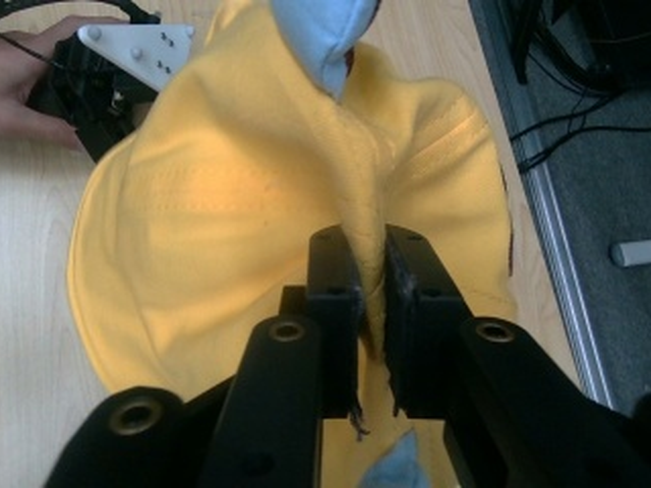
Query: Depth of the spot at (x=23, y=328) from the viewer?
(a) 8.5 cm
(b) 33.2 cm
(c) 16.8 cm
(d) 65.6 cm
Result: b
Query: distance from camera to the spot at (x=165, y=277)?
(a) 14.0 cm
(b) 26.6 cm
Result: a
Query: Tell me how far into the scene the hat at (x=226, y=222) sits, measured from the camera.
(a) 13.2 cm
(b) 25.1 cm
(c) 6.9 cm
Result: a
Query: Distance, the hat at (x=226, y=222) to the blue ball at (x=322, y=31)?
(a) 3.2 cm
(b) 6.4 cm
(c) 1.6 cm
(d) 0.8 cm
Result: b
